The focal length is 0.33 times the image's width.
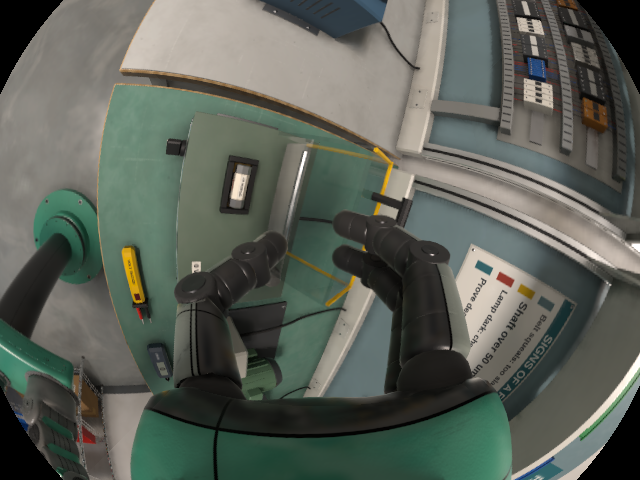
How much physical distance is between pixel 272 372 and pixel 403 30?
1086 mm

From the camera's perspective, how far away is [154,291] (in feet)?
1.07

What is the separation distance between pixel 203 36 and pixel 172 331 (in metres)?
0.60

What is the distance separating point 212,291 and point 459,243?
558 mm

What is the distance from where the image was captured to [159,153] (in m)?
0.25

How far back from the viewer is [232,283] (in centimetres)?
8.7

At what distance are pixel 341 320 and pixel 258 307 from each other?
0.36 meters

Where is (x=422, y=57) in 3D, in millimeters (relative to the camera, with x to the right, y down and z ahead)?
(332, -591, 446)

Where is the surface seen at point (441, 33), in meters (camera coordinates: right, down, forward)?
(0.399, -0.679, 0.370)

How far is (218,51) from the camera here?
225 mm

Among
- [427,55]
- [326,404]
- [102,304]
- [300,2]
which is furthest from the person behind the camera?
[102,304]

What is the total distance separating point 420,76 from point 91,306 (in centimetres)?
199.6

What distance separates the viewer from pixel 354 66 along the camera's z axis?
38.0 cm

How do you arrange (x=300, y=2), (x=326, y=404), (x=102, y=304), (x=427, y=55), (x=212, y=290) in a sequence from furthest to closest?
(x=102, y=304) > (x=427, y=55) > (x=300, y=2) > (x=212, y=290) > (x=326, y=404)

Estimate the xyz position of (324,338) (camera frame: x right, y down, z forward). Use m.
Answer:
(0.018, 0.389, 0.775)

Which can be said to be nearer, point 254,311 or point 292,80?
point 292,80

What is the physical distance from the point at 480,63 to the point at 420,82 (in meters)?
0.22

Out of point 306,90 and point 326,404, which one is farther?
point 306,90

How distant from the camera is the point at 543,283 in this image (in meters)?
0.28

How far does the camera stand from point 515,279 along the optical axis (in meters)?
0.34

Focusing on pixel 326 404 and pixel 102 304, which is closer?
pixel 326 404

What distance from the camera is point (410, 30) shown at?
1.323 ft

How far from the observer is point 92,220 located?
612 mm
